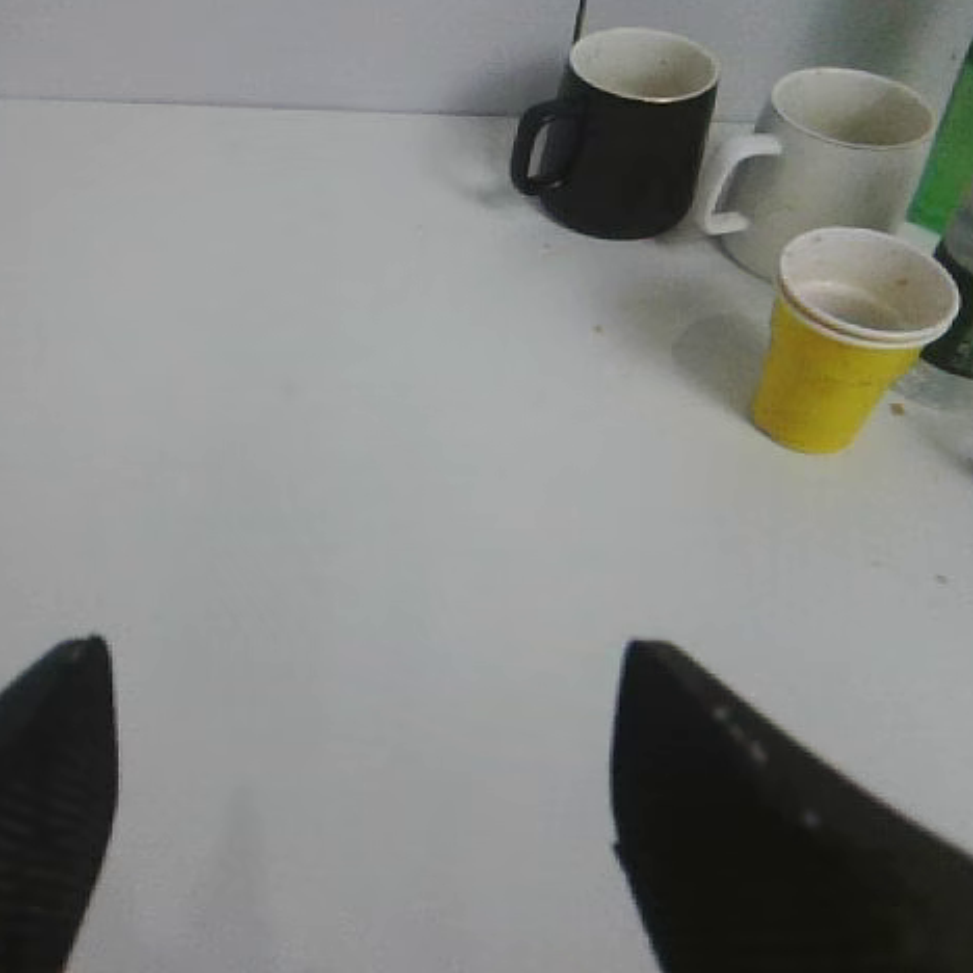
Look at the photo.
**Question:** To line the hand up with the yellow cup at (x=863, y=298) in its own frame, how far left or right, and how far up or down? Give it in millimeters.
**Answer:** It's 235mm to the right and 36mm down in the gripper's frame.

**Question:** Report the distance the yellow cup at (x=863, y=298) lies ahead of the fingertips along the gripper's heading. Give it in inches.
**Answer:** 14.3in from the fingertips.

